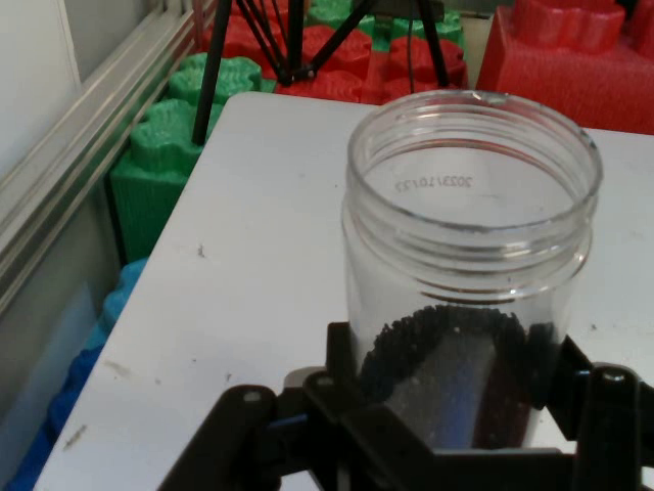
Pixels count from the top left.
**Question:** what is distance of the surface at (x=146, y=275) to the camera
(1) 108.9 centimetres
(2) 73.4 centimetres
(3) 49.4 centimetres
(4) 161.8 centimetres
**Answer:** 3

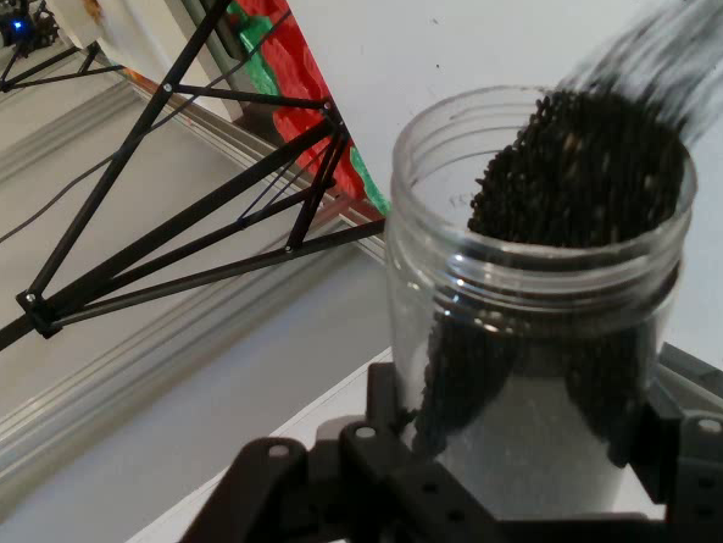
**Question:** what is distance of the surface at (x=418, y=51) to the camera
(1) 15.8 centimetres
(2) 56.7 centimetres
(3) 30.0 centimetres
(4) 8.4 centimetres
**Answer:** 2

